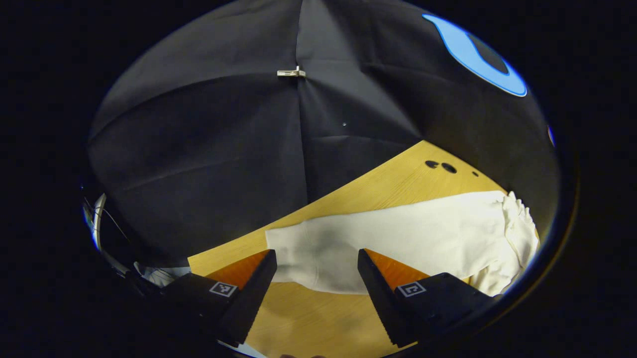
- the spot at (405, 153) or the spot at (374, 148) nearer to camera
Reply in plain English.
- The spot at (405, 153), I think.
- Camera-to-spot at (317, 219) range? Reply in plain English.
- Roughly 24.1cm from the viewpoint.
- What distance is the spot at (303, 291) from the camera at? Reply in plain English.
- I'd estimate 16.0cm.
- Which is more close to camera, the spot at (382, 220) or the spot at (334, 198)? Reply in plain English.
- the spot at (382, 220)
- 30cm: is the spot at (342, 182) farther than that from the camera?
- Yes.
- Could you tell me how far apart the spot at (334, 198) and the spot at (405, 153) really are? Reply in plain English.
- About 30.1cm, straight-line.
